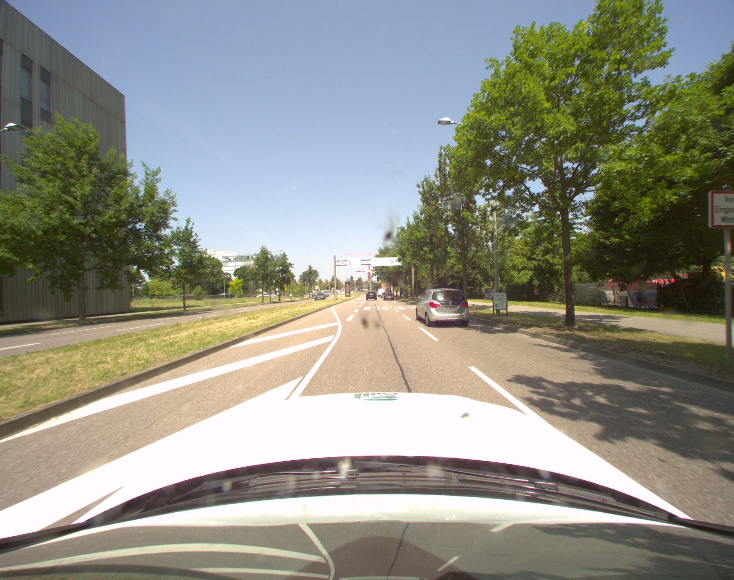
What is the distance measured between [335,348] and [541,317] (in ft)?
32.1

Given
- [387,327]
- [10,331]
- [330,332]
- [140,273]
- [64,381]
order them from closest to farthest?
1. [64,381]
2. [330,332]
3. [387,327]
4. [10,331]
5. [140,273]

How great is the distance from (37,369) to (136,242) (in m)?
18.5

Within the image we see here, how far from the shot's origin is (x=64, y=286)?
805 inches

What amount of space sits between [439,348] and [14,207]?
2716 centimetres

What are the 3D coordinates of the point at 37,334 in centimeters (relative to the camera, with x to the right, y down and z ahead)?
(-1645, 225, 1349)

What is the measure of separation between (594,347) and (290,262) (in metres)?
59.5

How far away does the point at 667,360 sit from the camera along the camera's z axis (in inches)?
193

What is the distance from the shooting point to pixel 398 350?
274 inches

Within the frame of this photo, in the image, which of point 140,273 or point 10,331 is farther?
point 140,273

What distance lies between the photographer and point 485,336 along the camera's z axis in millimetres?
8746

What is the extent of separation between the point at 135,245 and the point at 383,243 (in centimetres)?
5471

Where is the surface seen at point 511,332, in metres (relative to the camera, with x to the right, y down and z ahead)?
(4.79, 1.49, 9.42)

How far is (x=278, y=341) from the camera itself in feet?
27.8

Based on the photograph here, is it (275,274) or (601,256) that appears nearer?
(601,256)

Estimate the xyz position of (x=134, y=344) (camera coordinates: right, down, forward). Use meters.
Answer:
(-6.61, 1.54, 7.65)

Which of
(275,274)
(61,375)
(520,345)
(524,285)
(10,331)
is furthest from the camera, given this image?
(275,274)

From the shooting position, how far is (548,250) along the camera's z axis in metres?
28.2

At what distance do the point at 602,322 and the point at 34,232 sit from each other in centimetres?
2776

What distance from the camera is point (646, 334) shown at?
7.62 metres

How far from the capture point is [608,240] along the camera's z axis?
53.4 ft

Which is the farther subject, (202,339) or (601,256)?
(601,256)

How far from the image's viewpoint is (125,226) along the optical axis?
21.1 m
